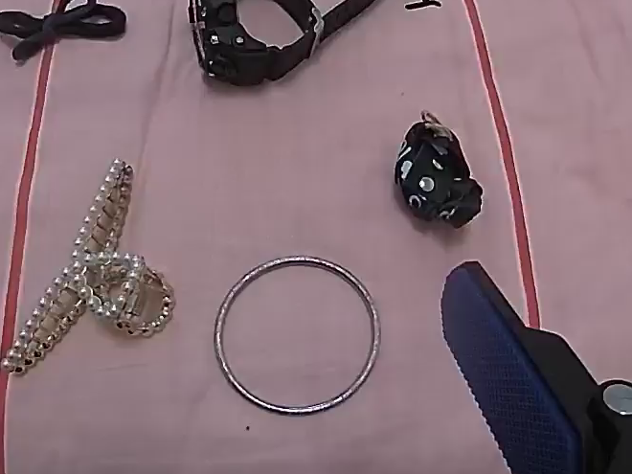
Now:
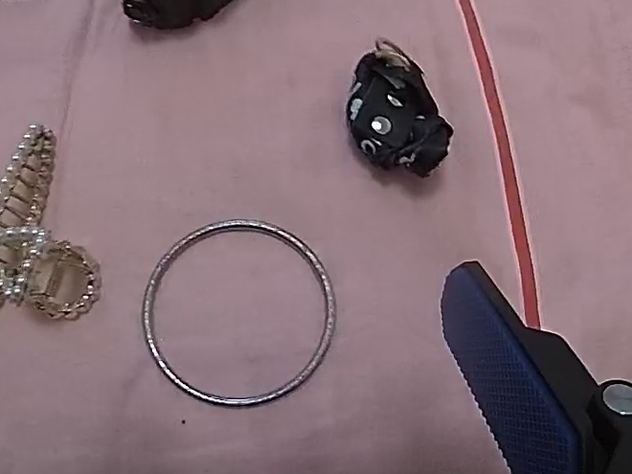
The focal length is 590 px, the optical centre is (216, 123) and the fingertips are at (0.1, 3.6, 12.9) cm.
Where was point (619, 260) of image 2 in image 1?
[604, 304]
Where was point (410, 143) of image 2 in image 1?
[449, 200]
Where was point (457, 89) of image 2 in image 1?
[482, 157]
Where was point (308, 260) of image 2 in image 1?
[360, 293]
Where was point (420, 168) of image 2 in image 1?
[457, 221]
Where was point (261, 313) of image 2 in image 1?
[318, 337]
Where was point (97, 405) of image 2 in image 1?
[167, 414]
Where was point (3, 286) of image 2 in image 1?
[93, 305]
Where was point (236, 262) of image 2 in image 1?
[297, 293]
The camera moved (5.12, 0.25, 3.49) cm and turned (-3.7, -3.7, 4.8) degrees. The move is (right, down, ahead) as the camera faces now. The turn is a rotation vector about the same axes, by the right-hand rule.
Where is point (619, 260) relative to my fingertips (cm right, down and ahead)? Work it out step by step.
Match in image 1: (604, 304)
Lens distortion: too large to triangulate
Estimated depth ≈ 19.2 cm
Right of the camera ≈ 16.2 cm
Down from the camera ≈ 5.5 cm
Offset = (right, down, depth) − fingertips = (16.2, 5.5, 19.2) − (0.1, 3.6, 12.9) = (16.1, 1.9, 6.3) cm
Between the fingers? no
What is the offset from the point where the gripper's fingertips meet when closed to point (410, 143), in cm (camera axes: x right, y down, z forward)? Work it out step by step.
Match in image 1: (449, 200)
Lens distortion: too large to triangulate
Estimated depth ≈ 20.8 cm
Right of the camera ≈ 7.1 cm
Down from the camera ≈ 0.7 cm
Offset = (right, down, depth) − fingertips = (7.1, 0.7, 20.8) − (0.1, 3.6, 12.9) = (7.0, -2.9, 7.9) cm
Between the fingers? no
